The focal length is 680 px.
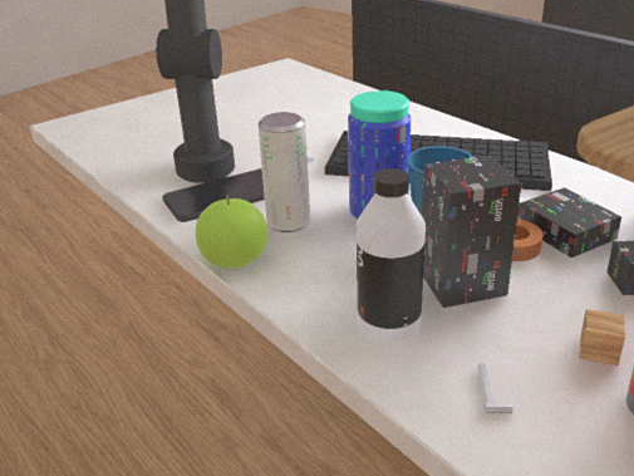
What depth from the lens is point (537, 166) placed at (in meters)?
0.891

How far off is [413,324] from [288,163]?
0.783 feet

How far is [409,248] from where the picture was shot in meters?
0.581

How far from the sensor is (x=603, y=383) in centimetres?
57.3

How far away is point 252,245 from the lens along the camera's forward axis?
71.4 centimetres

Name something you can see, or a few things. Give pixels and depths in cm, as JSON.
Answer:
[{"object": "box", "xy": [570, 221], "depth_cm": 74.1}, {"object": "can", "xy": [285, 171], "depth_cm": 76.0}, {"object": "jar", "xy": [376, 142], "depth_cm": 75.0}, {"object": "phone", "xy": [212, 191], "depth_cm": 88.6}]

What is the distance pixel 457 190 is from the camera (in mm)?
608

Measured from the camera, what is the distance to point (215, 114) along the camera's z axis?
909 millimetres

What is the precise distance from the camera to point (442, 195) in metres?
0.622

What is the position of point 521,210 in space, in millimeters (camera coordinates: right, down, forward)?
(239, -32, 782)

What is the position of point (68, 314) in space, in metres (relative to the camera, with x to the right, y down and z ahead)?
(-0.703, 0.216, 1.958)

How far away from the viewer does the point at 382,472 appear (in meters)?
1.441
